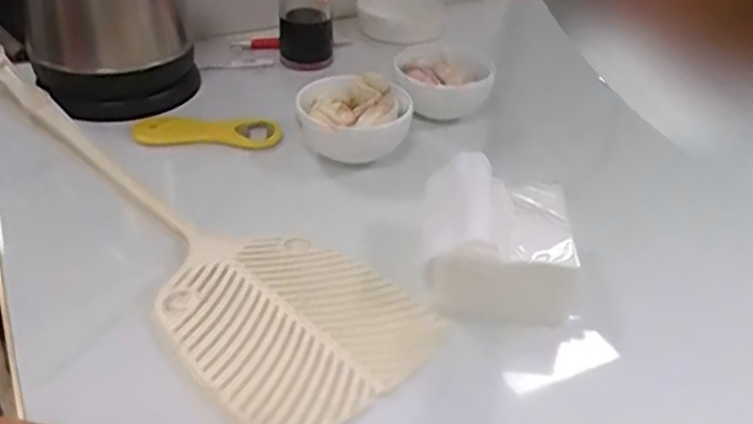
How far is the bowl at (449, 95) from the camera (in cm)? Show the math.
Edge pixels: (394, 72), (496, 72)
True span ≈ 9.8 cm
Span in the image = 496 - 394 = 102 px
Focal length ≈ 720 px
Depth = focal length × true span / span in the image = 720 × 9.8 / 102 = 69.2 cm
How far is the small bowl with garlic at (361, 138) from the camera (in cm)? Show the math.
Edge pixels: (295, 114), (413, 114)
True span ≈ 10.2 cm
Span in the image = 413 - 295 = 118 px
Depth = focal length × true span / span in the image = 720 × 10.2 / 118 = 62.2 cm
